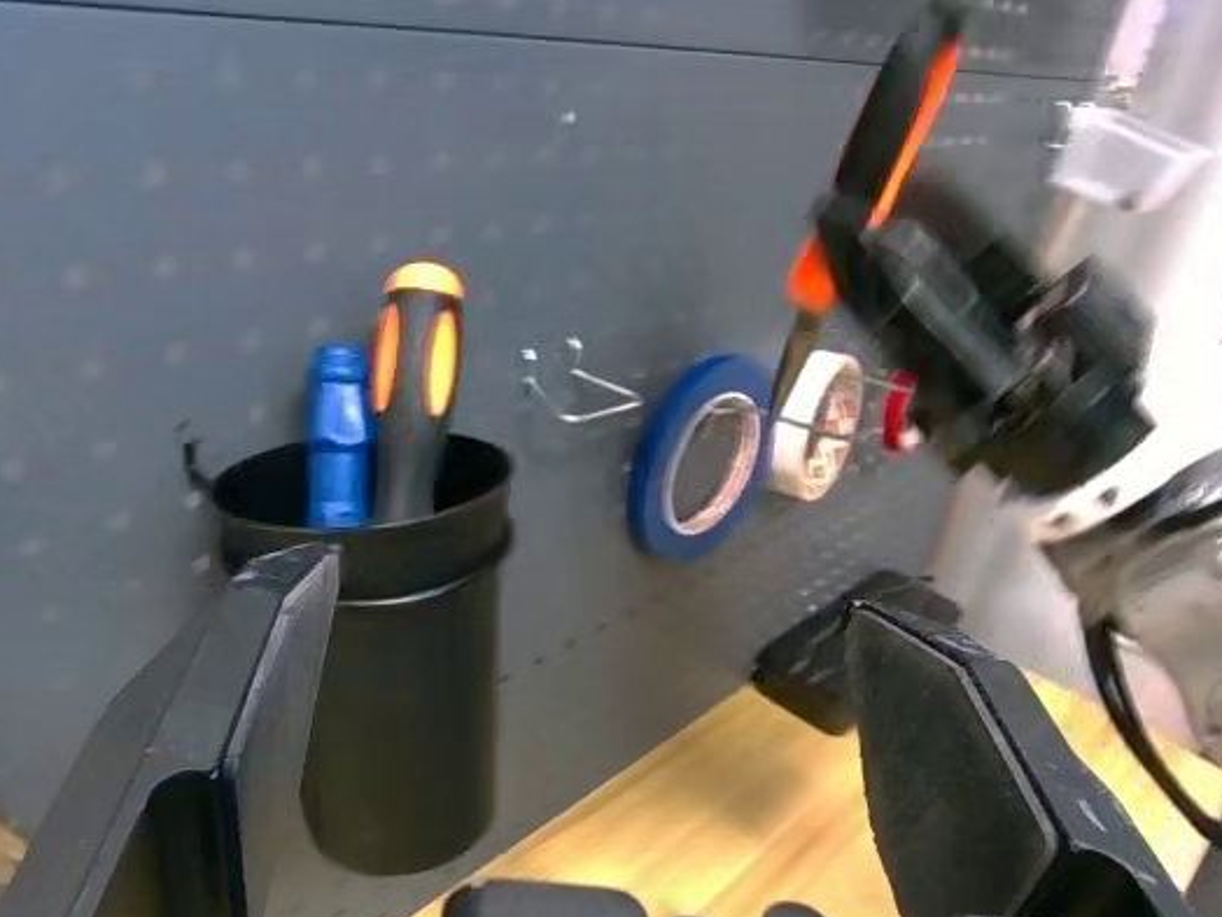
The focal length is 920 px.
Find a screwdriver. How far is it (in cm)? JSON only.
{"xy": [418, 339], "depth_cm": 27.7}
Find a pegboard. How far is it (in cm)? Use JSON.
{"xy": [92, 227], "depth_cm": 24.2}
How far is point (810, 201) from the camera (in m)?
0.468
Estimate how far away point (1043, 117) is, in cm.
65.0
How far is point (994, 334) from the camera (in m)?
0.311
